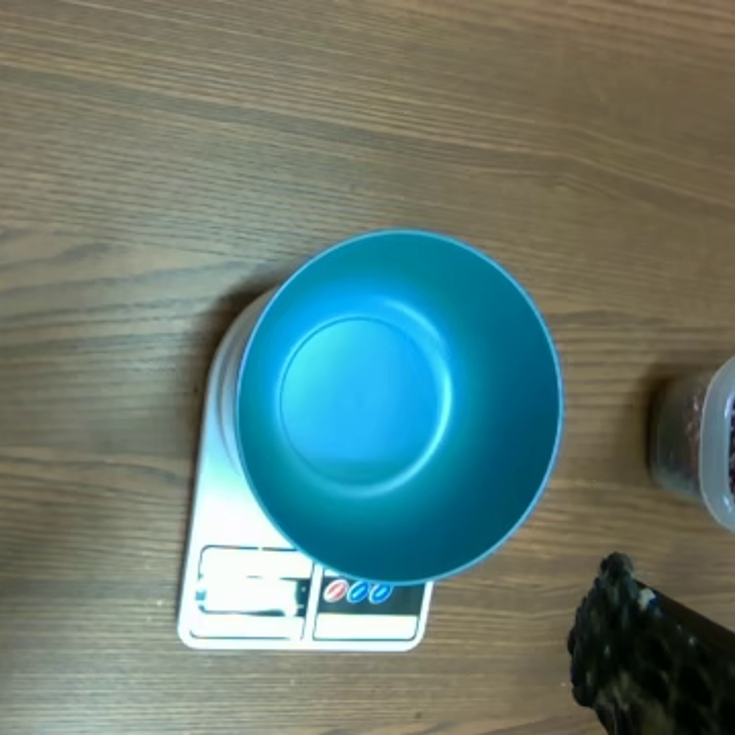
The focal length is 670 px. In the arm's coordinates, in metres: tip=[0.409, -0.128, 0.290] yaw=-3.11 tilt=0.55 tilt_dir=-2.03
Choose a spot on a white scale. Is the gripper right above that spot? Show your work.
White scale: at (262, 601)
Spot straight below the gripper: (128, 439)
Error right in the picture ≈ 0.075 m
Error up in the picture ≈ -0.093 m
Picture right, in the arm's axes = (cos(yaw), sin(yaw)) = (cos(-3.11), sin(-3.11)) = (-1.000, -0.032)
Picture up, in the arm's axes = (-sin(yaw), cos(yaw)) = (0.032, -1.000)
Move = error right × picture right + error up × picture up = 0.075 × (-1.000, -0.032) + (-0.093) × (0.032, -1.000) = (-0.078, 0.091) m
Goal = tip + move = (0.409, -0.128) + (-0.078, 0.091) = (0.331, -0.037) m
Length of the move = √((-0.078)² + 0.091²) = 0.120 m
Lined up (within 0.02 m)? 0.120 ≥ 0.02, so no
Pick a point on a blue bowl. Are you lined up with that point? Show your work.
Blue bowl: at (403, 388)
Spot straight below the gripper: (128, 439)
Error right in the picture ≈ 0.152 m
Error up in the picture ≈ 0.030 m
Picture right, in the arm's axes = (cos(yaw), sin(yaw)) = (cos(-3.11), sin(-3.11)) = (-1.000, -0.032)
Picture up, in the arm's axes = (-sin(yaw), cos(yaw)) = (0.032, -1.000)
Move = error right × picture right + error up × picture up = 0.152 × (-1.000, -0.032) + 0.030 × (0.032, -1.000) = (-0.151, -0.035) m
Goal = tip + move = (0.409, -0.128) + (-0.151, -0.035) = (0.258, -0.163) m
Length of the move = √((-0.151)² + (-0.035)²) = 0.155 m
Lined up (within 0.02 m)? 0.155 ≥ 0.02, so no
